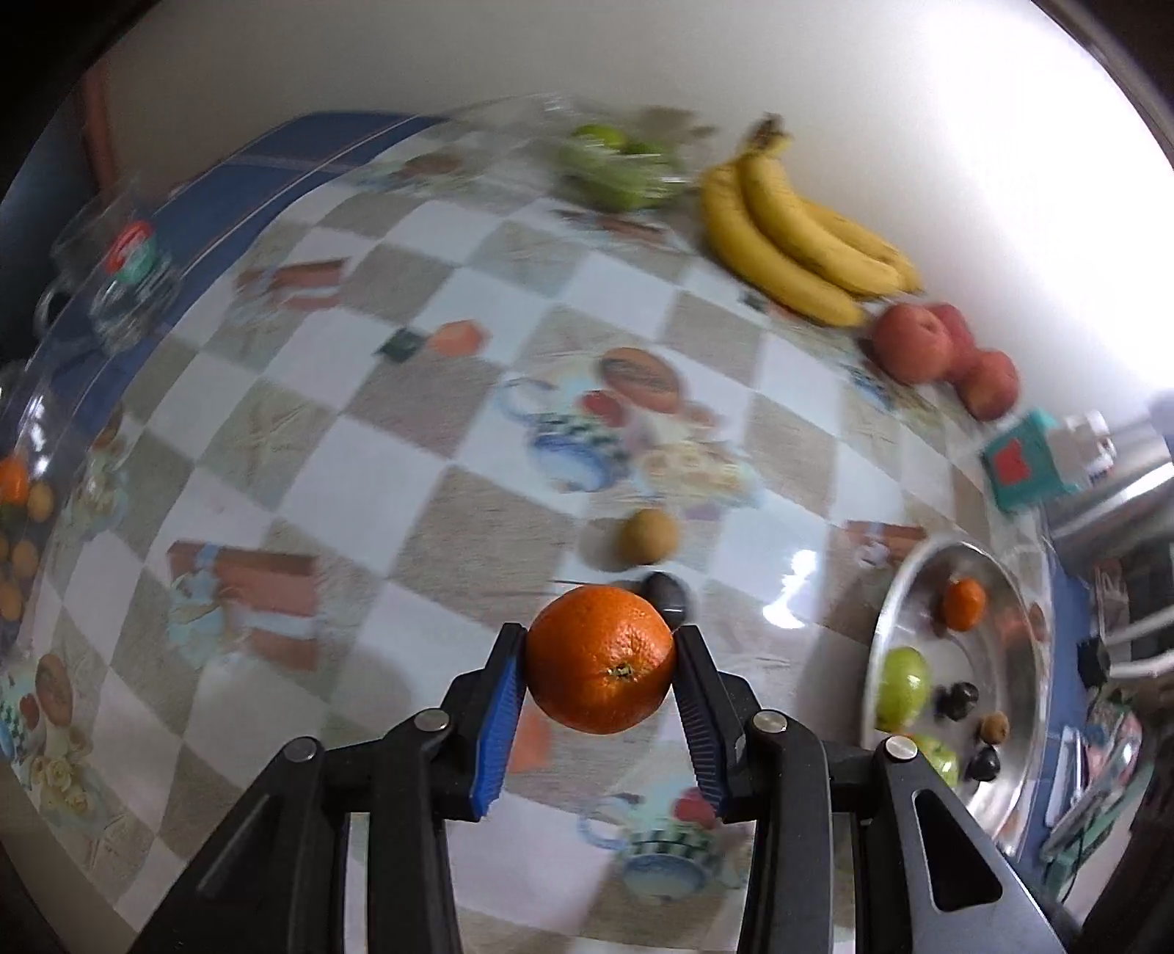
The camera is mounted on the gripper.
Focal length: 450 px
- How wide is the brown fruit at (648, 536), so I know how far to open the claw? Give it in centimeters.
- 3 centimeters
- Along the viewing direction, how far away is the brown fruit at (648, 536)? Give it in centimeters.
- 19 centimeters
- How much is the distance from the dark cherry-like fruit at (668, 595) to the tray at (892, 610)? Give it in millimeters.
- 121 millimeters
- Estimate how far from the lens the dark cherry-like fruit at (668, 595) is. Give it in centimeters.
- 18 centimeters
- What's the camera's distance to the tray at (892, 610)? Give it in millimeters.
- 188 millimeters
